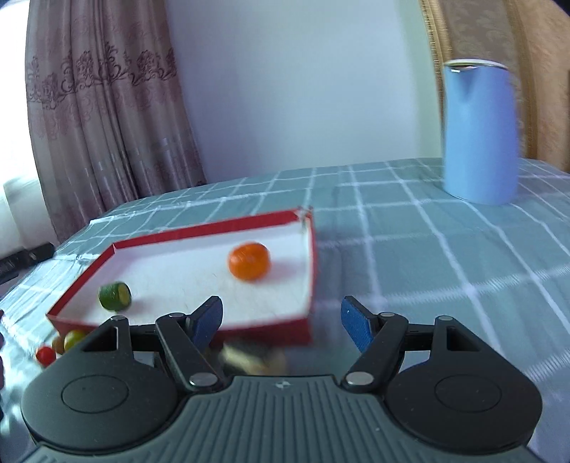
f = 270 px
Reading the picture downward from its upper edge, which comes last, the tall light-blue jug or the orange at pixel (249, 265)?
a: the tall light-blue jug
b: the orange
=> b: the orange
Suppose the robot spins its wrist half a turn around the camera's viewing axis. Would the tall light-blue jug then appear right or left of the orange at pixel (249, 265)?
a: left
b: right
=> a: left
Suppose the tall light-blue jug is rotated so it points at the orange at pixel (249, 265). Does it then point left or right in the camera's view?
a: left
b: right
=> a: left
